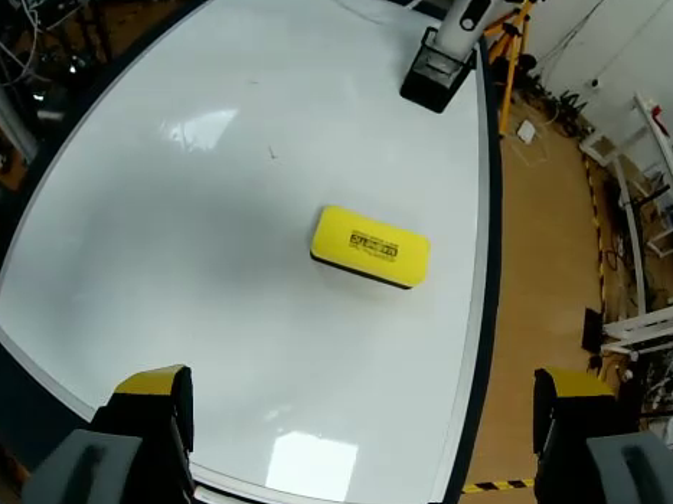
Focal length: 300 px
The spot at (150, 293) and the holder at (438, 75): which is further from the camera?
the holder at (438, 75)
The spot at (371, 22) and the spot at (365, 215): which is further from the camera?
the spot at (371, 22)
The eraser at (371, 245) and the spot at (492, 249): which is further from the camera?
the spot at (492, 249)
